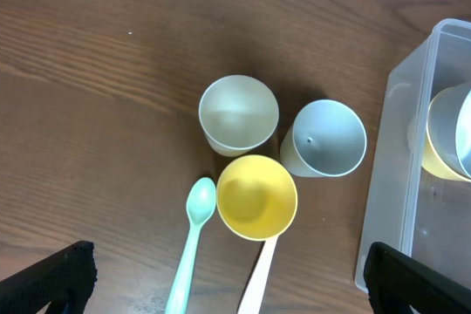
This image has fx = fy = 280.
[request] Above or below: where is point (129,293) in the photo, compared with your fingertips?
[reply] below
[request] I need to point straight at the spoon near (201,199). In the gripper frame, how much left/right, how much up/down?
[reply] left 1 in / down 5 in
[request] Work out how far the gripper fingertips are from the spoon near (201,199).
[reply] about 9 in
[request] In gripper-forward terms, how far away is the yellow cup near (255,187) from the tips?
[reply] about 8 in
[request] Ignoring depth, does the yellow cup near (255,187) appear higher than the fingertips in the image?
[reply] yes
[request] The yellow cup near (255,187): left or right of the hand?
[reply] right
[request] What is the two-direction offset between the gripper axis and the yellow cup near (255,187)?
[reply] right 1 in / down 4 in
